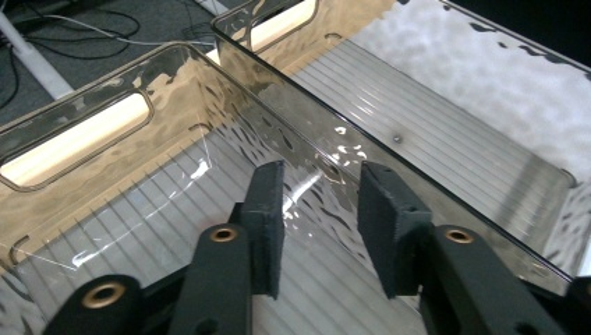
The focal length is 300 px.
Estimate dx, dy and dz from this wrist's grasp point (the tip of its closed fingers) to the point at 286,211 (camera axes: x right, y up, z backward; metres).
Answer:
(-0.016, -0.022, -0.094)

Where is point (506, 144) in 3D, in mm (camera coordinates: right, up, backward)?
(178, 20, -253)

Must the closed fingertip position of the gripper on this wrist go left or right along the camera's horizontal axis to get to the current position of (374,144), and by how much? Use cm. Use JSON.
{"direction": "right", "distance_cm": 3.0}

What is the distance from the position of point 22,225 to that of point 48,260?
0.082 ft

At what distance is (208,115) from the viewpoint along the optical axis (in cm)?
23.3

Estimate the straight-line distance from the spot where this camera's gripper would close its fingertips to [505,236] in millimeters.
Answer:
80

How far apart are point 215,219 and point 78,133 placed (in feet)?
0.307

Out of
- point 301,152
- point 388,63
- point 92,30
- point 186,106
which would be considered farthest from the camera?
point 92,30

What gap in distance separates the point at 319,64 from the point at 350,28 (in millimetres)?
52

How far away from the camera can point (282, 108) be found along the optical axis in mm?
184

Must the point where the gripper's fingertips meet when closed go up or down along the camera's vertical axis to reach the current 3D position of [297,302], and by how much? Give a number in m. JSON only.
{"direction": "down", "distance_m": 0.072}

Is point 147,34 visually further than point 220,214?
Yes

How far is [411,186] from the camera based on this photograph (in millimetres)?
148

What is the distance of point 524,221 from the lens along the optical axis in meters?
0.219

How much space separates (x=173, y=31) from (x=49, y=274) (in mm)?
1333

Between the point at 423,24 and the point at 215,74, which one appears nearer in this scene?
the point at 215,74

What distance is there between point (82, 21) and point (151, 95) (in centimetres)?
145.5

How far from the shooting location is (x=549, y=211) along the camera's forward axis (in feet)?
0.734

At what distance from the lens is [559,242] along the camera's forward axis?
20.1 cm

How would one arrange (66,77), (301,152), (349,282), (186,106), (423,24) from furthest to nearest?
(66,77) → (423,24) → (186,106) → (349,282) → (301,152)

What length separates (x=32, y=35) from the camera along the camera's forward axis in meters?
1.197

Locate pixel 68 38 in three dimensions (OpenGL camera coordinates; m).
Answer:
(-0.910, 0.518, -1.204)

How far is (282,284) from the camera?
0.604ft

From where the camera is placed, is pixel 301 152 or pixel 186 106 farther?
pixel 186 106

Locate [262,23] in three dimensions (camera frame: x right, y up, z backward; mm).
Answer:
(-25, 111, -231)

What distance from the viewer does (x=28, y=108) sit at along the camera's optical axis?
1053 millimetres

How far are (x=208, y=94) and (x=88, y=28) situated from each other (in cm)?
140.7
